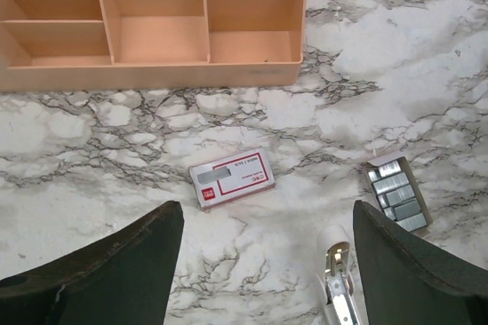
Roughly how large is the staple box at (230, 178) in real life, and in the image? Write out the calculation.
True size ≈ 6.7 cm
Edges: (194, 189), (269, 167)
Size in pixels = √((269 - 194)² + (189 - 167)²) = 78 px
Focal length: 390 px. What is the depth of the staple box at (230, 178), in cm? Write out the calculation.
Depth = focal length × true size / size in pixels = 390 × 6.7 / 78 = 33.5 cm
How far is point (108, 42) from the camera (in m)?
0.313
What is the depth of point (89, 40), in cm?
33.2
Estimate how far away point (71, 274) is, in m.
0.078
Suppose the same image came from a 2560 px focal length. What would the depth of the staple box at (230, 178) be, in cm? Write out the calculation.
Depth = focal length × true size / size in pixels = 2560 × 6.7 / 78 = 219.9 cm
